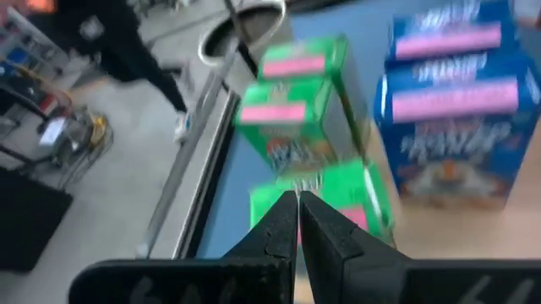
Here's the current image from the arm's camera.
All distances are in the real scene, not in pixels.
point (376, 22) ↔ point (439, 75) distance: 0.363 metres
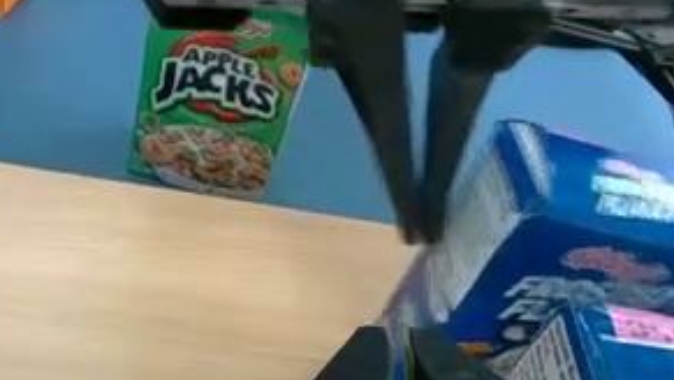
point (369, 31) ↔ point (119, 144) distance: 0.214 metres
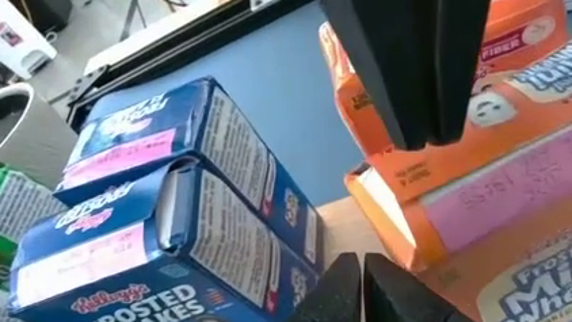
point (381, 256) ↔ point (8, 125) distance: 0.396 metres
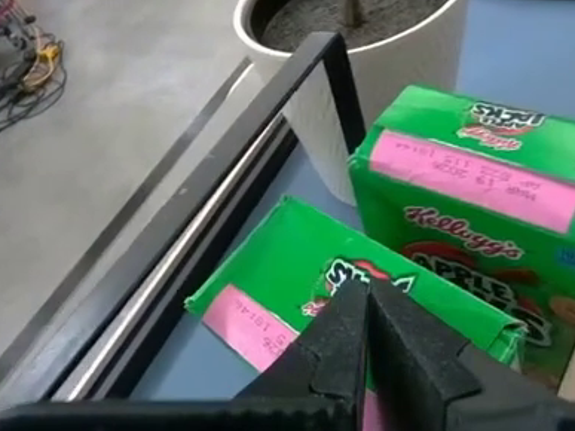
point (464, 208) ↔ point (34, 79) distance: 2.890 metres
